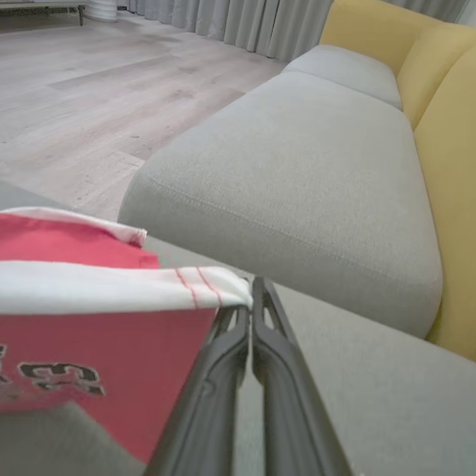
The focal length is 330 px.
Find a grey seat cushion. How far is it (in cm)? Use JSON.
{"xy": [283, 189], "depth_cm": 55.5}
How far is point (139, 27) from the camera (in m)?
2.85
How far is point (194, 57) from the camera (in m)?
2.50
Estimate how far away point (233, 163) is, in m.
0.58
